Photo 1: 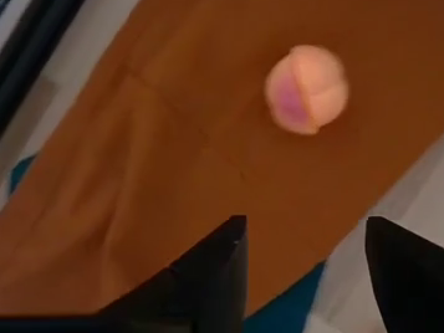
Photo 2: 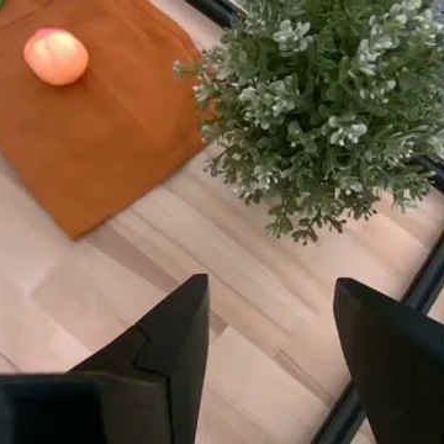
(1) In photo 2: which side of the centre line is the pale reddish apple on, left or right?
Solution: Left.
